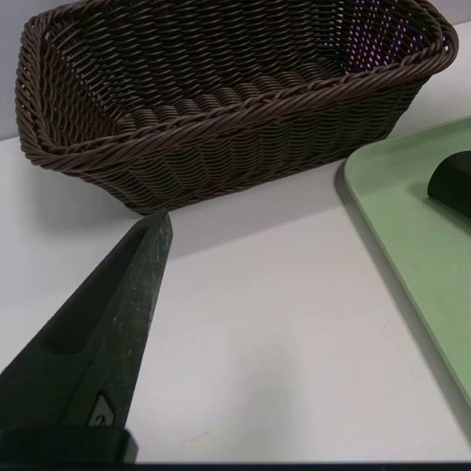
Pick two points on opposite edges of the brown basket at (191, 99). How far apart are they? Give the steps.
Real span ≈ 27.3 cm
Edge pixels: (16, 107), (406, 107)
Span in pixels = 406 - 16 = 390 px
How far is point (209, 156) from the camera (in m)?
0.295
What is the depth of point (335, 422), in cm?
23.9
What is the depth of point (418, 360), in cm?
25.7
